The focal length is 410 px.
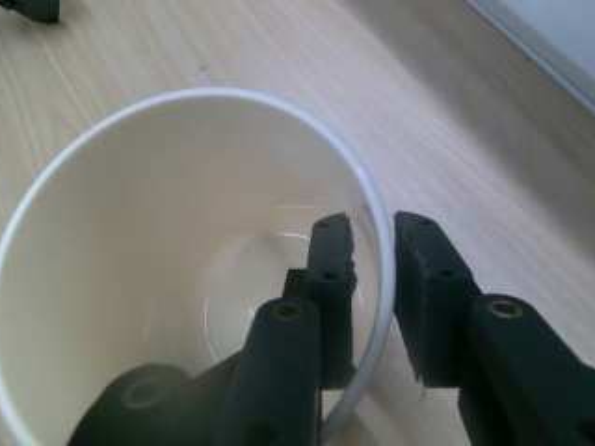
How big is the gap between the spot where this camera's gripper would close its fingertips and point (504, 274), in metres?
0.076

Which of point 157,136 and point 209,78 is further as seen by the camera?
point 209,78

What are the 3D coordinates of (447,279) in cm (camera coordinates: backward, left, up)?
(-7.2, -2.8, -1.0)

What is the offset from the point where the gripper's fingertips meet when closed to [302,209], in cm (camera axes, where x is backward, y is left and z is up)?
(-5.2, 1.7, 1.2)

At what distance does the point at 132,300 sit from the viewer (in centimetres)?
15.6

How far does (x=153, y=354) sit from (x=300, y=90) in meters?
0.134

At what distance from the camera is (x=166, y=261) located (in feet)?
0.553

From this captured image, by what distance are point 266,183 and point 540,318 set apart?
113 millimetres

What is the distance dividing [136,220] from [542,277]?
154mm

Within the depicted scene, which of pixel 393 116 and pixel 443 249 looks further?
pixel 393 116

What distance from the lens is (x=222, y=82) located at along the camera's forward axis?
21.1cm

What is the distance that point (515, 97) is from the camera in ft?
0.575

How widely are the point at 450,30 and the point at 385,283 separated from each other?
0.546 ft

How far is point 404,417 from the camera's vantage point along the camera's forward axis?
14.4cm

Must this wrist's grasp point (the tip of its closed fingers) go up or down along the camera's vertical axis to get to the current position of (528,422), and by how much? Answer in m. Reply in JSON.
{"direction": "down", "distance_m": 0.018}

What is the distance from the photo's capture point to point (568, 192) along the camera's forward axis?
0.157 metres

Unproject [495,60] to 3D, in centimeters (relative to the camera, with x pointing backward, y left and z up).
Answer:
(-18.4, -9.4, 7.8)

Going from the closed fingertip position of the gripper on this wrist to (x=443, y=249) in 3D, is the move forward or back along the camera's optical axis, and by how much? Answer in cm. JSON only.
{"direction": "back", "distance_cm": 2.8}

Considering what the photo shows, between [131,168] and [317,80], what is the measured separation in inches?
4.11

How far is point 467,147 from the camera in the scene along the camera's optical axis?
0.172 m

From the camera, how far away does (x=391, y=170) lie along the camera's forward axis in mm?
176

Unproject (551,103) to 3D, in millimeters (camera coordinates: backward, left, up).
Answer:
(-171, -114, 54)

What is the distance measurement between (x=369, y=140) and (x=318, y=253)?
110 millimetres

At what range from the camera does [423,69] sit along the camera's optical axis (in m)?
0.190

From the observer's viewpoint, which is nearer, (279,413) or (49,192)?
(279,413)

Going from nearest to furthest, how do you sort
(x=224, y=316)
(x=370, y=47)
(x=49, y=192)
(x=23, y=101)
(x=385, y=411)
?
(x=49, y=192) → (x=385, y=411) → (x=224, y=316) → (x=370, y=47) → (x=23, y=101)

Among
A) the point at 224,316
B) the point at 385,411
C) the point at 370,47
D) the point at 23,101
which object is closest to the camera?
the point at 385,411
